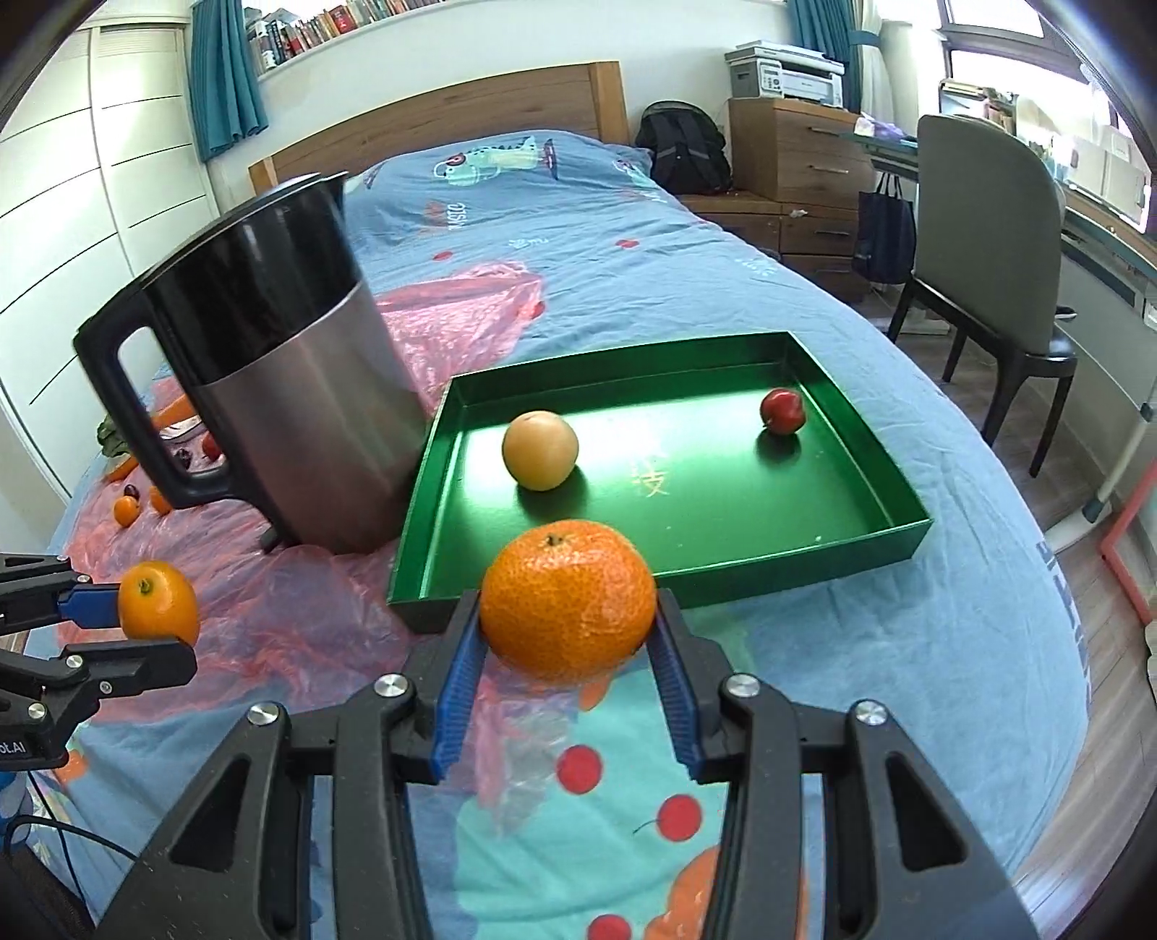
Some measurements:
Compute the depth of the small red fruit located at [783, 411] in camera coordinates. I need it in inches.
Depth: 10.8 in.
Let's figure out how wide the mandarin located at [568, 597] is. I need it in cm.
It measures about 4.1 cm.
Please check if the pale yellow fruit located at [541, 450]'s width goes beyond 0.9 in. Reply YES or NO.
YES
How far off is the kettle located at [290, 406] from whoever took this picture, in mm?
Around 206 mm.
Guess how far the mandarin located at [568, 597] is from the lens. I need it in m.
It's about 0.095 m away.
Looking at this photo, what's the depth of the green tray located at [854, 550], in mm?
It's 192 mm away.
